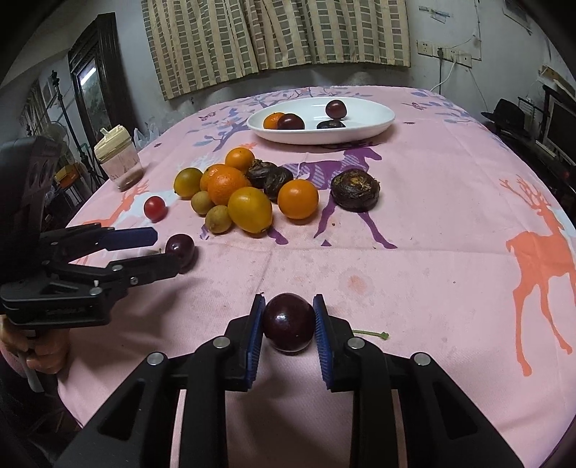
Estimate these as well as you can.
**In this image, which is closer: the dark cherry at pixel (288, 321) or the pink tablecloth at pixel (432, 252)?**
The dark cherry

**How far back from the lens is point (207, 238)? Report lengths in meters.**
0.195 m

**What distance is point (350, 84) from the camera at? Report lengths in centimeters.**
91.8 cm

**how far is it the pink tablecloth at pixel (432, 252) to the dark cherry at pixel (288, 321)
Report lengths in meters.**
0.118 m

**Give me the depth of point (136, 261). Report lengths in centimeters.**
11.5 cm

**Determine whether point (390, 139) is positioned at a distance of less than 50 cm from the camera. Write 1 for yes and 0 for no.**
1

